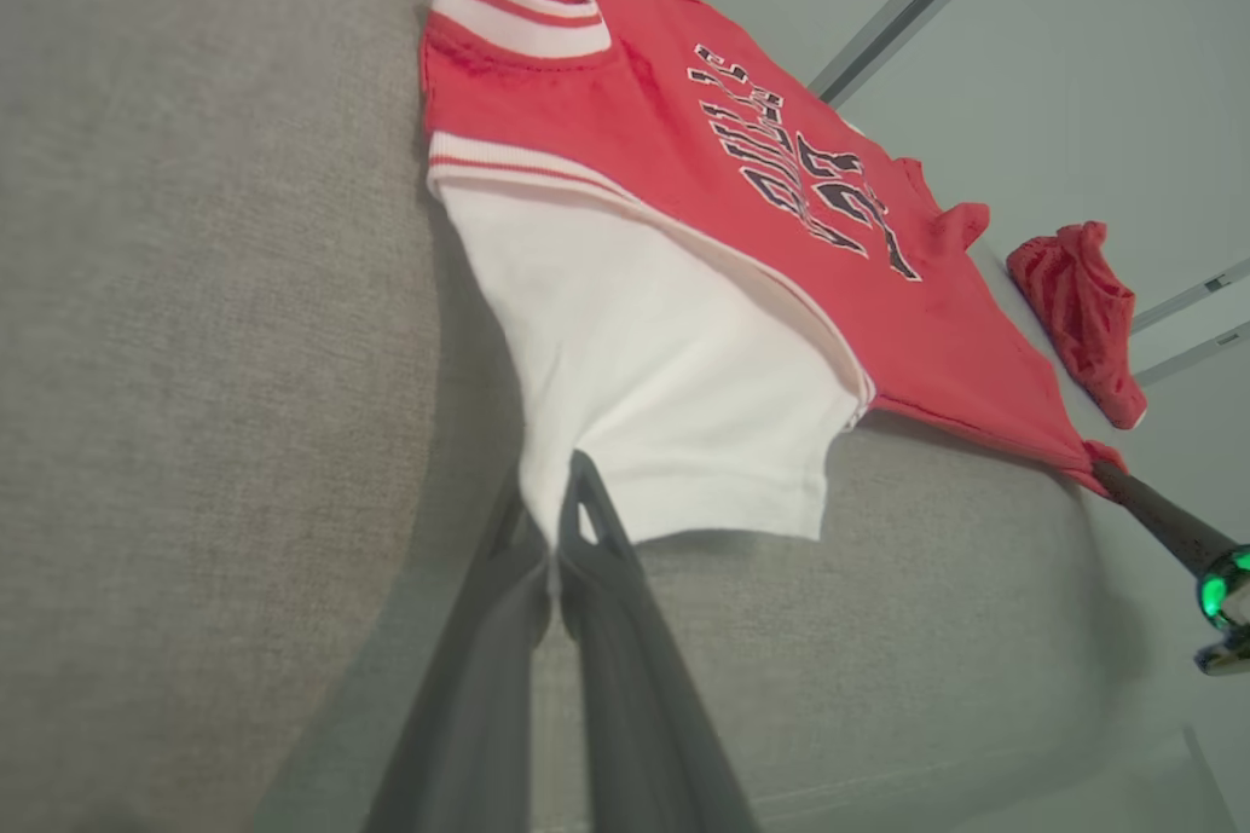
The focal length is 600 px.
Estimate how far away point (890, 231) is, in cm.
33.5
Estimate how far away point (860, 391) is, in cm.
19.3
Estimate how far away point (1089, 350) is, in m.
0.46
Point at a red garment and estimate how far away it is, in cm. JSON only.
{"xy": [1076, 293], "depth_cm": 48.5}
